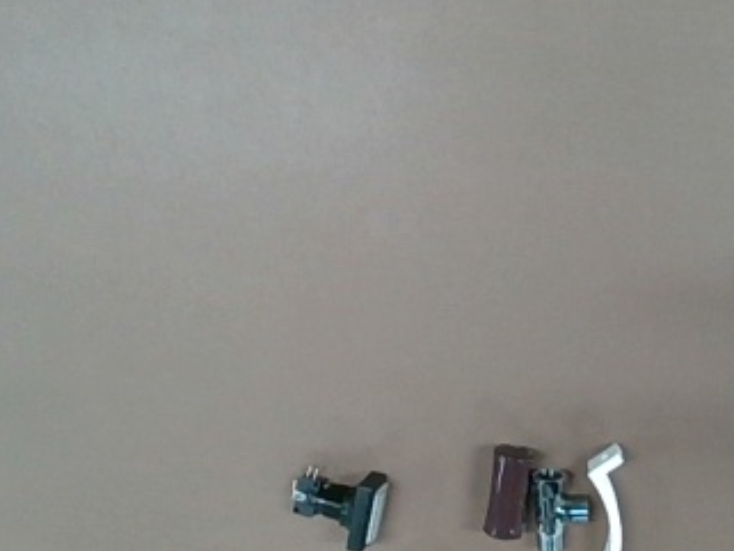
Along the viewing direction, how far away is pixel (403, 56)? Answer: ~599 mm.
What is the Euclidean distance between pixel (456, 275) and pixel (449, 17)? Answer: ~171 mm.
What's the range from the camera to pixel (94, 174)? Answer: ~642 mm.
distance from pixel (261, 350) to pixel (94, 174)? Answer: ~166 mm.
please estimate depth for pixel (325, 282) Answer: ~626 mm.
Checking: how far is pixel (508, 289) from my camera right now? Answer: ~606 mm.
